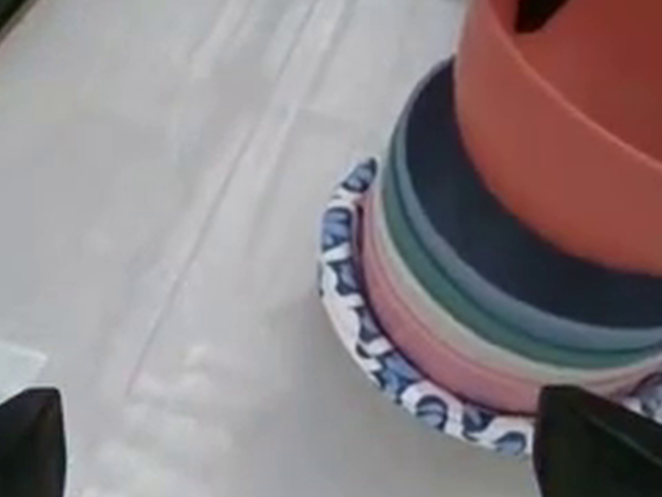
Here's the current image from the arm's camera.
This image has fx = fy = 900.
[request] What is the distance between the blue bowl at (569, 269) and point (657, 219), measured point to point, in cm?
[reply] Just about 4.1 centimeters.
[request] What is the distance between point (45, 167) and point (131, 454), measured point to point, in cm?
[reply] Just about 19.0 centimeters.
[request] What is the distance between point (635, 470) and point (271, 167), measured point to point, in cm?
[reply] Just about 47.2 centimeters.
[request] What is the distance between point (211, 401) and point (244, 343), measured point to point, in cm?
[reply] Just about 3.9 centimeters.
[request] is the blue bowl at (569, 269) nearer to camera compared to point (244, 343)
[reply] yes
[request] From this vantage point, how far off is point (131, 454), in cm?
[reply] It's about 41.7 centimeters away.
